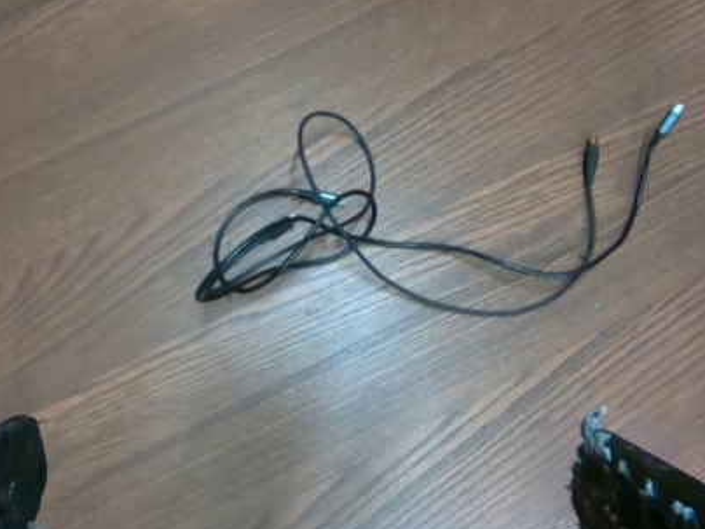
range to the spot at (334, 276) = 51.7 cm
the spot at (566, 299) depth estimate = 53.0 cm
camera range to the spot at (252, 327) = 50.2 cm
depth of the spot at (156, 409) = 48.1 cm
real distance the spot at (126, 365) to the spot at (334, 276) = 19.9 cm
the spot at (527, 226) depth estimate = 54.2 cm
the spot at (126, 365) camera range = 48.6 cm
